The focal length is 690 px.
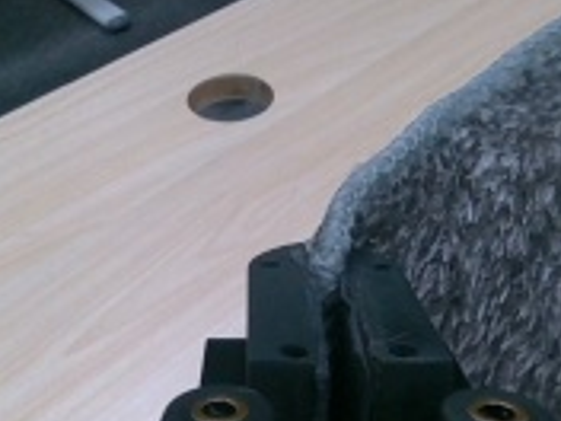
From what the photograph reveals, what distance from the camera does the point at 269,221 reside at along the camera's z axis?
0.328 m

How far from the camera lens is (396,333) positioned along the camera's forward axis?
8.2 cm

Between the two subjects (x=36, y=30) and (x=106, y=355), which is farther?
(x=36, y=30)

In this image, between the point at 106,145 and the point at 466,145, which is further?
the point at 106,145

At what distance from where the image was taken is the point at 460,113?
11.9 cm

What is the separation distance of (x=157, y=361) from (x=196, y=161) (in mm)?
128

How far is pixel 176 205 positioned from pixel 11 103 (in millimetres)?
1369

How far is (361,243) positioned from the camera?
0.353 feet

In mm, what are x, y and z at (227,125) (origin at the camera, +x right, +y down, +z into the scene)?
(-29, -46, 385)

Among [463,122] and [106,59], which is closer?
[463,122]

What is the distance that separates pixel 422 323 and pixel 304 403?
18 millimetres

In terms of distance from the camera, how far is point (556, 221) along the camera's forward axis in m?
0.129

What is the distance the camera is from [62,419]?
0.250 metres

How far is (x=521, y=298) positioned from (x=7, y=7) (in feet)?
6.672

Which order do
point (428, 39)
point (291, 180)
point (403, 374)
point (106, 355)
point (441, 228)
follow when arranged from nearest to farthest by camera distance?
point (403, 374), point (441, 228), point (106, 355), point (291, 180), point (428, 39)

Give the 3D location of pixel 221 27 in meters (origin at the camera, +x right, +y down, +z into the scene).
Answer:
(-0.039, -0.120, 0.469)

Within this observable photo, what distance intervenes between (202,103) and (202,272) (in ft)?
0.494

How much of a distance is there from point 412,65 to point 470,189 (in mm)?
323

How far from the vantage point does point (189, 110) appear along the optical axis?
0.398 meters

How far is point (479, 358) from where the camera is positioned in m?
0.126

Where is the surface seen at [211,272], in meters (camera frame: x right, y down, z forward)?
(-0.030, 0.028, 0.304)

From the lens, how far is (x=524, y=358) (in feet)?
0.426

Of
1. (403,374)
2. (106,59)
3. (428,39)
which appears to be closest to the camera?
(403,374)
